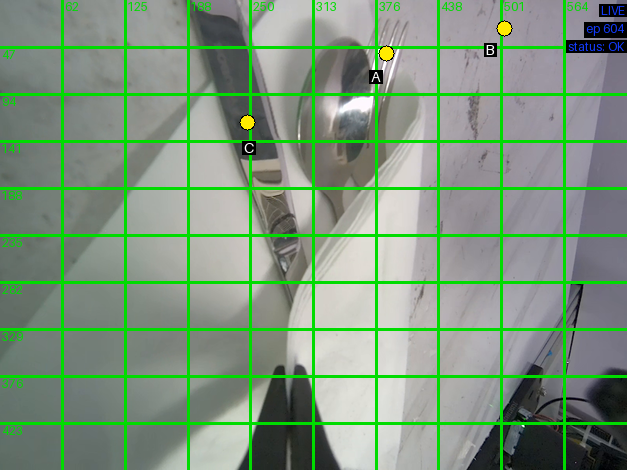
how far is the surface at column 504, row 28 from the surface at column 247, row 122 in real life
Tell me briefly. Around 197 millimetres.
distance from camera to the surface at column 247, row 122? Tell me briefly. That's 78 millimetres.
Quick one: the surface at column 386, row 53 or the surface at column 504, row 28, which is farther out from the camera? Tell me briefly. It would be the surface at column 504, row 28.
